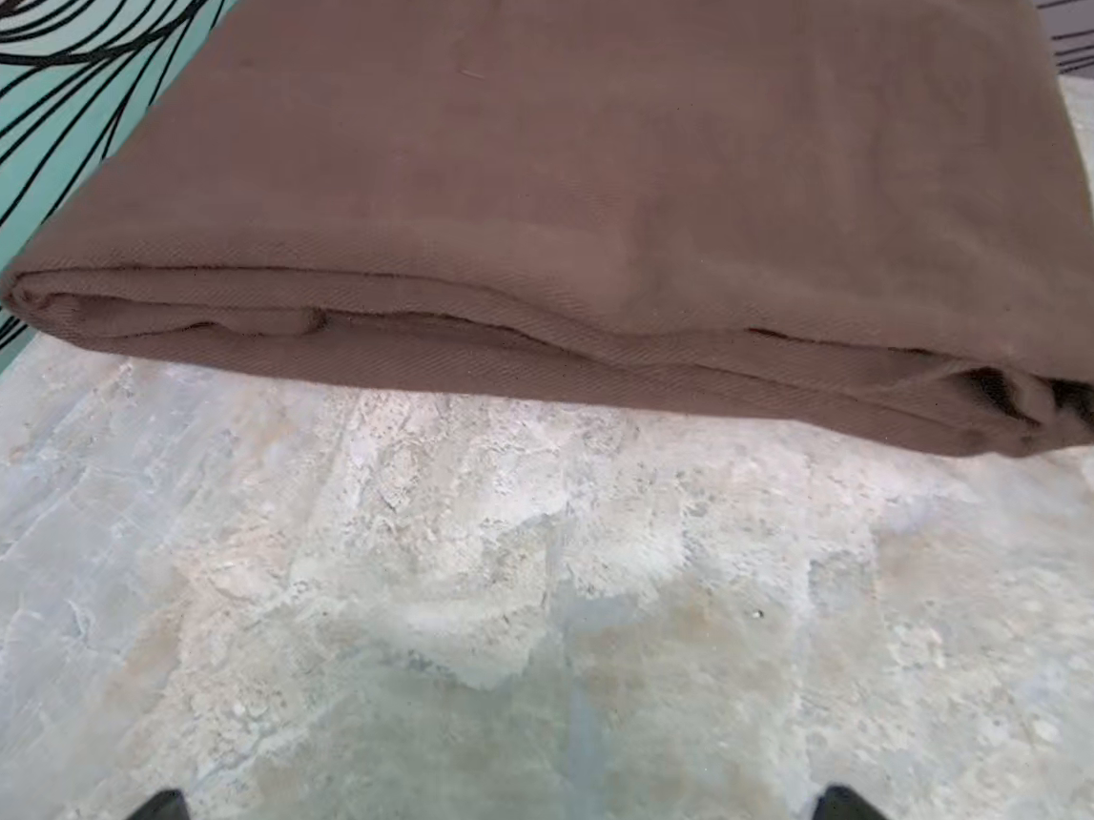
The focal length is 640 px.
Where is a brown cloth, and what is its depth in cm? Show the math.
Location: (714, 182)
Endpoints: (154, 108), (1092, 216)
Size in the image = √((1092 - 154)² + (216 - 108)²) = 944 px
Real size ≈ 32.9 cm
Depth = focal length × real size / size in the image = 640 × 32.9 / 944 = 22.3 cm
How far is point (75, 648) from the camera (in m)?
0.170
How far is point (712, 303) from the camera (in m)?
0.180
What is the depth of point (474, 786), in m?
0.152
